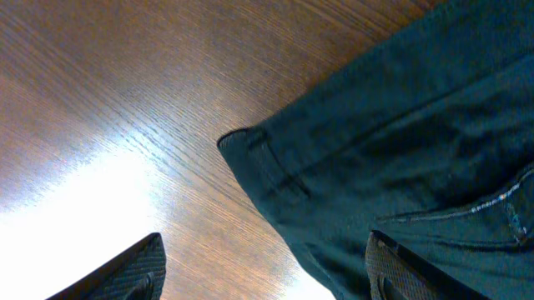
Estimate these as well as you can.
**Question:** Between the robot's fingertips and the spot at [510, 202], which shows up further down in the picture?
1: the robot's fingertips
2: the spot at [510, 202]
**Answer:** 1: the robot's fingertips

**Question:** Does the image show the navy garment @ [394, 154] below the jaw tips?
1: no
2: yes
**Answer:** 1: no

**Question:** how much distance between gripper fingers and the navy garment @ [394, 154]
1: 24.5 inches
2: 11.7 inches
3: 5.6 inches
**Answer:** 3: 5.6 inches

